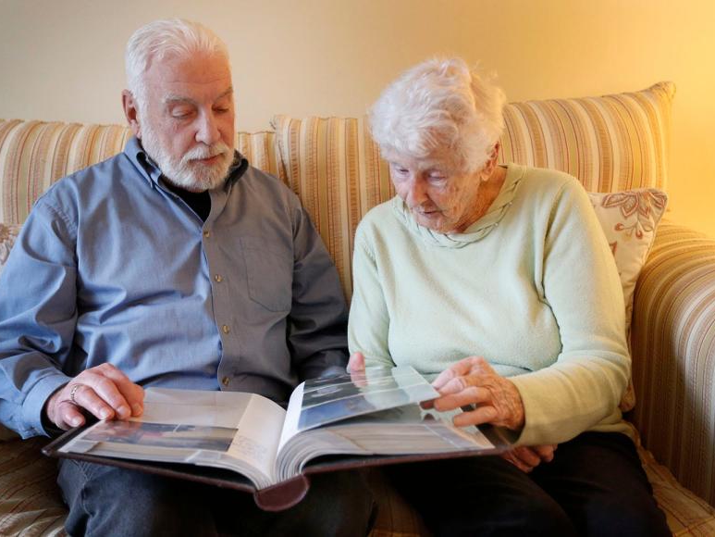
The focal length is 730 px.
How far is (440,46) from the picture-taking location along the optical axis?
6.90 feet

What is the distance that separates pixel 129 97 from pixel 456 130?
2.37 feet

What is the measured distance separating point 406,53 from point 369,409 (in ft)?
4.67

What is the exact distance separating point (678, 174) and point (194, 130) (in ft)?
4.92

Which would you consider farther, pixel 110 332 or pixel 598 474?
pixel 110 332

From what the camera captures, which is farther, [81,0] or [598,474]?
[81,0]

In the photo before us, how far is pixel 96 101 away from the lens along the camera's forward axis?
212 centimetres

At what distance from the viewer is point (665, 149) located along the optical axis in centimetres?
186

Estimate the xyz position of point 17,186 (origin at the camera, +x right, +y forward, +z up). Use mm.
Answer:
(-817, 1737, 196)

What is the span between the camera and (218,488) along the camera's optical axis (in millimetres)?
1191

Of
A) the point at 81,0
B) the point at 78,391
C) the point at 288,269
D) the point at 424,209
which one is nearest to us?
the point at 78,391

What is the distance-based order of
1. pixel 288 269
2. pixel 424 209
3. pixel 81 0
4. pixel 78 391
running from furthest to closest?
pixel 81 0 → pixel 288 269 → pixel 424 209 → pixel 78 391

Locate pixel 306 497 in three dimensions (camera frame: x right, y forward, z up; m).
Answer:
(-0.08, 1.15, -0.36)

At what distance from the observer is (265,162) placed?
1.80 meters

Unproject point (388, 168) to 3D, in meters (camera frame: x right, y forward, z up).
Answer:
(0.07, 1.76, 0.24)

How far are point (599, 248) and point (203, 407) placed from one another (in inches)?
29.3

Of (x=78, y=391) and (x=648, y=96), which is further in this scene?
(x=648, y=96)

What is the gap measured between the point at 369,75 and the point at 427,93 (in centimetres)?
89

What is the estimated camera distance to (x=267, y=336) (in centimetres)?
153

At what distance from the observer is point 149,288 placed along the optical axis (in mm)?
1449

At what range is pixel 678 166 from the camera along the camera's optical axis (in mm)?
2213

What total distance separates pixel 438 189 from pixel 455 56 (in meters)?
0.28

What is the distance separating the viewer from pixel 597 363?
3.96 feet
